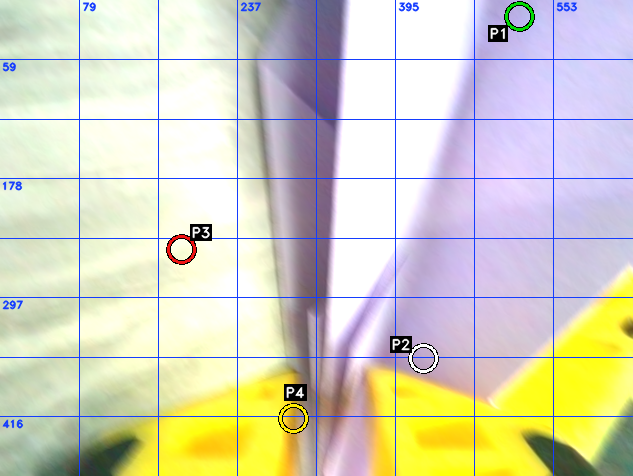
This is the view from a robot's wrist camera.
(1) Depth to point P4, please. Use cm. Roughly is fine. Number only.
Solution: 8
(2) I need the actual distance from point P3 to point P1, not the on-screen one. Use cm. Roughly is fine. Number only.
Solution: 6
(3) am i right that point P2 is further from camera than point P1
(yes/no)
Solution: yes
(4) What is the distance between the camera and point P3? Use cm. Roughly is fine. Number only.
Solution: 6
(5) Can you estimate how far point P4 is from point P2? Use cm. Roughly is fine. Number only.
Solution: 3
